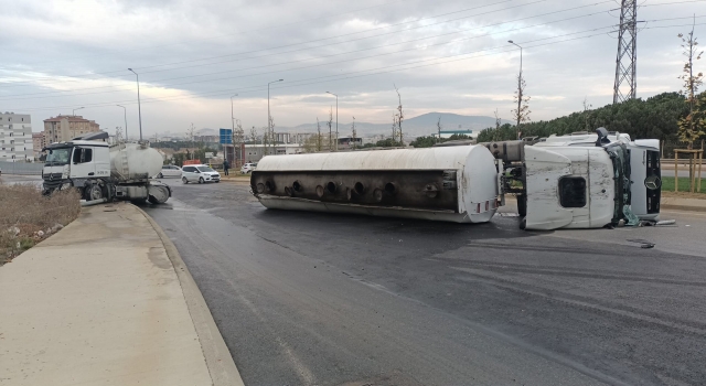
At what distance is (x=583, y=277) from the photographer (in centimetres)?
713

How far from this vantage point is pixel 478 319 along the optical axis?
561cm

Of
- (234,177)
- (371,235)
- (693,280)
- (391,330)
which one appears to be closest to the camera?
(391,330)

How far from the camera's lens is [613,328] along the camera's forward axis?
5.18 meters

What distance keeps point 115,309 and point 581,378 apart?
499 cm

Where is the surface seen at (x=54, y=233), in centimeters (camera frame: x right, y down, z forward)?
(-723, 98, 1172)

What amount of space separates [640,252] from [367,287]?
5.07 m

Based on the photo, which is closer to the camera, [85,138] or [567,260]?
[567,260]

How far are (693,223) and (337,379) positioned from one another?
11286 mm

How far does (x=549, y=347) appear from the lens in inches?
186

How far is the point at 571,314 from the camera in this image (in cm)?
564

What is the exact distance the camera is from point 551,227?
10.9 m

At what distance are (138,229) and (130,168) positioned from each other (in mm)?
11555

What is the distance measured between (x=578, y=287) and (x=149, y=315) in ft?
18.2

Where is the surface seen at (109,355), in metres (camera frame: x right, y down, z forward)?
(-2.20, 1.47, 4.37)

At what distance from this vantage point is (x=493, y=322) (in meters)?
5.48

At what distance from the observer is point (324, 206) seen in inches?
600

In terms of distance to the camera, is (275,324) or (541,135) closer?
(275,324)

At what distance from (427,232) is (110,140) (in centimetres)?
2399

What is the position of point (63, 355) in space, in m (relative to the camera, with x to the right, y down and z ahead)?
(-2.59, 1.46, 4.33)

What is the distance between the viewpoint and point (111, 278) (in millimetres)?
7109

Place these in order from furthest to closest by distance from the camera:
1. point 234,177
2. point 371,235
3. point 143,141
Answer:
point 234,177 → point 143,141 → point 371,235

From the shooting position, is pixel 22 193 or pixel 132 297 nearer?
pixel 132 297
